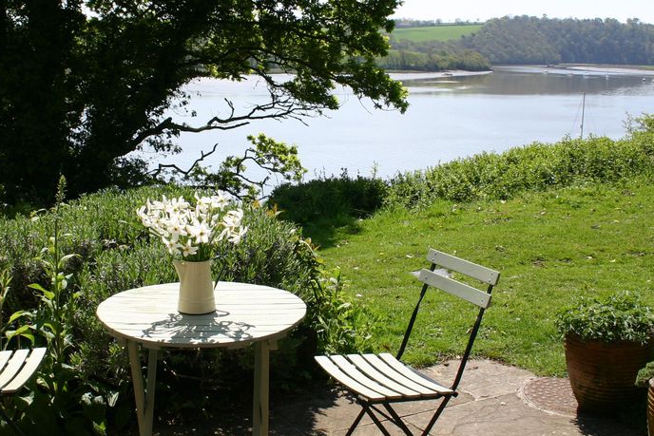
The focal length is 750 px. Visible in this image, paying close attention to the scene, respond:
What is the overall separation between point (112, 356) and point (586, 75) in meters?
46.3

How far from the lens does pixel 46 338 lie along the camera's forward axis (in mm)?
4363

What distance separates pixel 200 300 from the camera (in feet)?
10.7

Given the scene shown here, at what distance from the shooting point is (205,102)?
14.3 metres

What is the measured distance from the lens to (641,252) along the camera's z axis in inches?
334

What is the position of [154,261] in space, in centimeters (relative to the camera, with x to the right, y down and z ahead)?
(-104, 26, 444)

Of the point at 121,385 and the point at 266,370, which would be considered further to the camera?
the point at 121,385

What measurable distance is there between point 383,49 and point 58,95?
18.5ft

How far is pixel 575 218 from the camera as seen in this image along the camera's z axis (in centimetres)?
1017

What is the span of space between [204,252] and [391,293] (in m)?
4.22

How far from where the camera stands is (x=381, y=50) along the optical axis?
13.4 meters

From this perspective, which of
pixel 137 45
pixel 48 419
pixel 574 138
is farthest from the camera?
pixel 574 138

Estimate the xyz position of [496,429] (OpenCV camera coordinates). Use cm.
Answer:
(93, 116, 416)

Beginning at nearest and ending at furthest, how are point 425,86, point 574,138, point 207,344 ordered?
point 207,344 → point 574,138 → point 425,86

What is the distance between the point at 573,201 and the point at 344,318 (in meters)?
6.74

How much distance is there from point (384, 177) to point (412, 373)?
10.2 m

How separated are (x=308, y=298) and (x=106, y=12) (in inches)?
383

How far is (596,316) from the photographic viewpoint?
4.30 meters

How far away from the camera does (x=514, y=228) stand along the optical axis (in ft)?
31.9

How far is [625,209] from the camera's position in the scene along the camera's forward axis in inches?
414

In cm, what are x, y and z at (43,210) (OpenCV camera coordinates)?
(-244, -7, 628)

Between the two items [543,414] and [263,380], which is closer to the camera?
[263,380]

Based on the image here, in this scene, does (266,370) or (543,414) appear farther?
(543,414)
